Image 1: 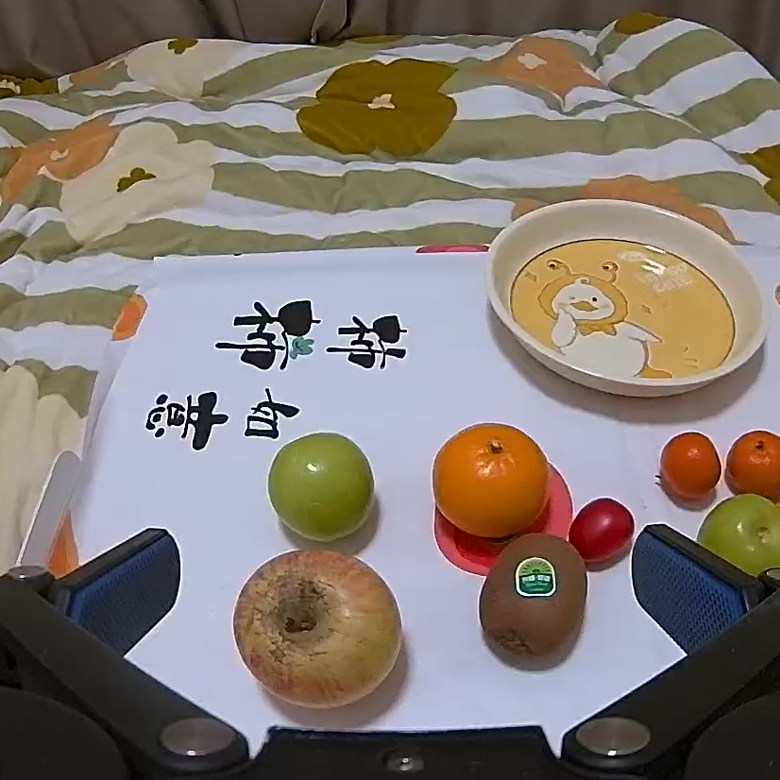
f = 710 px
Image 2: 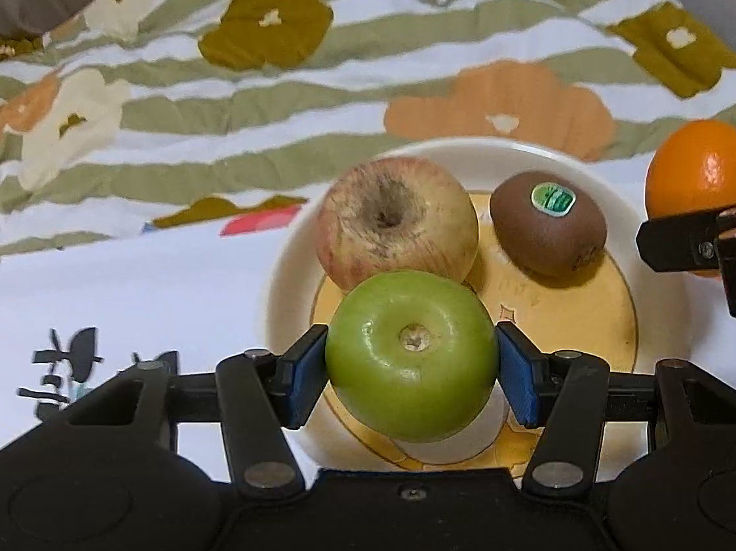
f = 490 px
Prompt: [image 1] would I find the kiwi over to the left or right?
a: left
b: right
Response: b

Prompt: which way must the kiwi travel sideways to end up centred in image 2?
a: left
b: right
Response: a

